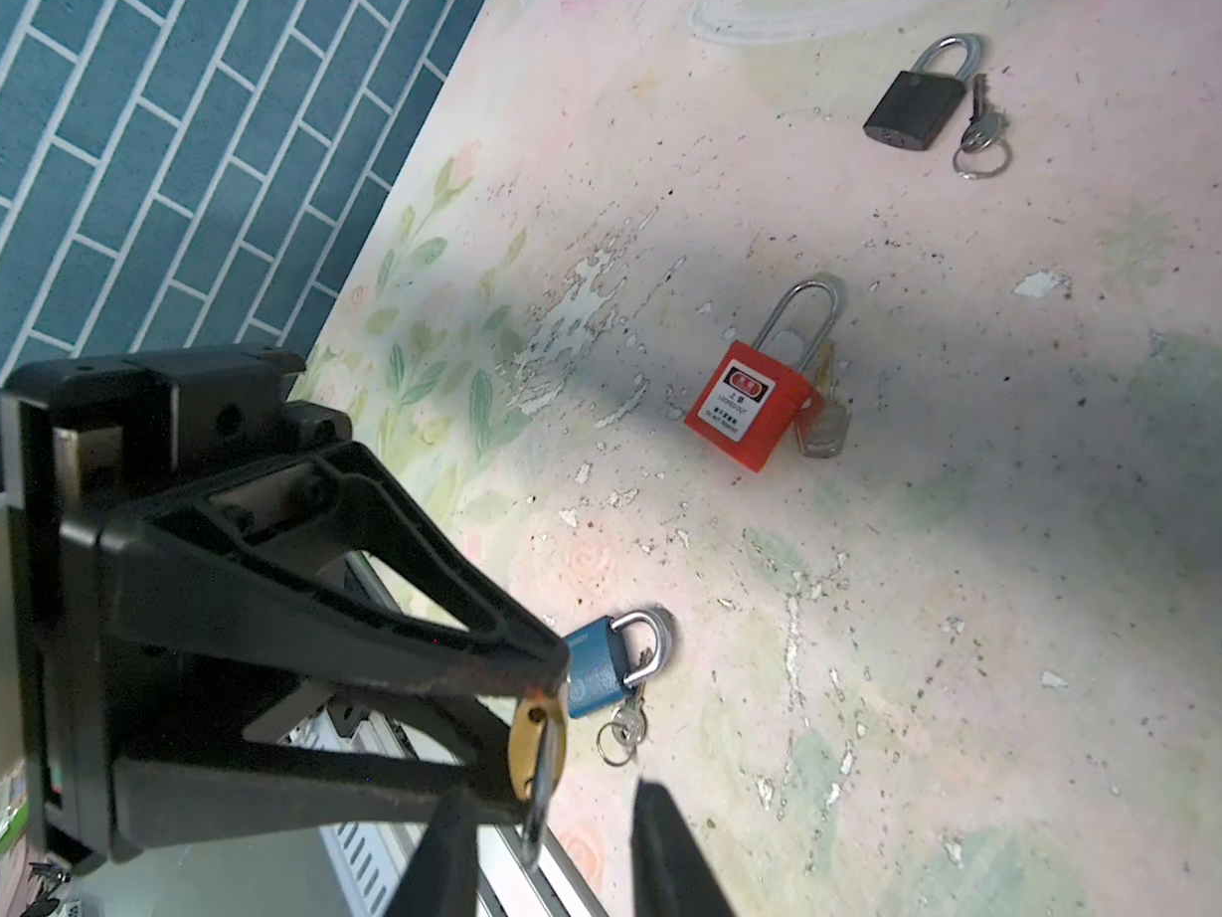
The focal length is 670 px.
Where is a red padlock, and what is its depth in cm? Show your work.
Pixel: (742, 414)
Opposite edges: (718, 447), (835, 280)
Size in pixels = √((835 − 718)² + (447 − 280)²) = 204 px
Physical size ≈ 9.1 cm
Distance from the camera = focal length × physical size ÷ size in pixels = 670 × 9.1 ÷ 204 = 29.9 cm
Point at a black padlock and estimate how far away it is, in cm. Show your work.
Pixel: (921, 98)
Opposite edges: (890, 145), (966, 33)
Size in pixels = √((966 − 890)² + (145 − 33)²) = 135 px
Physical size ≈ 6.0 cm
Distance from the camera = focal length × physical size ÷ size in pixels = 670 × 6.0 ÷ 135 = 29.8 cm
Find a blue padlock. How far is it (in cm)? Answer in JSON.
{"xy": [603, 678], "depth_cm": 32.1}
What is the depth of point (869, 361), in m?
0.30
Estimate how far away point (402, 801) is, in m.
0.12
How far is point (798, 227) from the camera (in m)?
0.34
